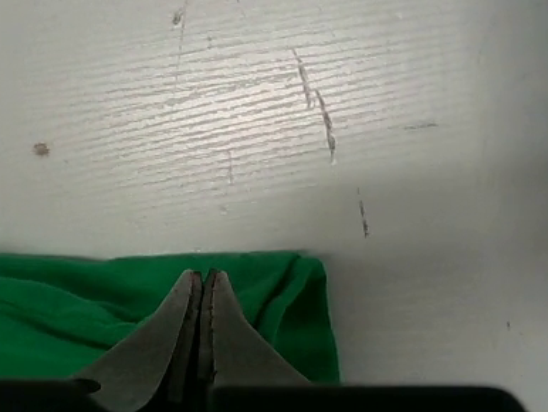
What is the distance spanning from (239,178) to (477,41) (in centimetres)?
9.4

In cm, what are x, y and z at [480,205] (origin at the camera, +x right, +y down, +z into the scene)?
(7.2, 0.0, 20.0)

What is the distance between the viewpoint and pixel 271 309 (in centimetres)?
20.1

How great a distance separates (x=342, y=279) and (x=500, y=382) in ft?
0.22

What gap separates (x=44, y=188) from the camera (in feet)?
0.70

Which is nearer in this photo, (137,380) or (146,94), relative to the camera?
(137,380)

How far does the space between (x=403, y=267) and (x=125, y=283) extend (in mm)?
104

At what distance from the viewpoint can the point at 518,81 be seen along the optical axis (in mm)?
195

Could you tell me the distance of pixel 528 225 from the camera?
0.20 metres

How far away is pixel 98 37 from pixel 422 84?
11.9 centimetres

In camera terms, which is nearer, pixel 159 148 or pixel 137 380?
pixel 137 380

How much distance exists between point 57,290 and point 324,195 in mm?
108

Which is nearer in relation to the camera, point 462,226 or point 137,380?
point 137,380

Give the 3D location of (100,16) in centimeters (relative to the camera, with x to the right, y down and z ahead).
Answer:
(-6.5, -7.1, 20.5)

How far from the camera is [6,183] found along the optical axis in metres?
0.21

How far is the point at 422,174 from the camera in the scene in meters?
0.20

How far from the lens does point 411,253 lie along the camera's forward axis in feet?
0.67

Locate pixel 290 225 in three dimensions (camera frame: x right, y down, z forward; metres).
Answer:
(0.006, 0.007, 0.206)

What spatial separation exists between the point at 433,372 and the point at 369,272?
0.144ft

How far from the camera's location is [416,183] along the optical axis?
20.1cm

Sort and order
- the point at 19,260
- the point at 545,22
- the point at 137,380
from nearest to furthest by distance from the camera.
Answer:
the point at 137,380, the point at 545,22, the point at 19,260

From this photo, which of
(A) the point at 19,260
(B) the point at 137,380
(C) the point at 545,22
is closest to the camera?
(B) the point at 137,380

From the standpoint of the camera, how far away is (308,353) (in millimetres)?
205
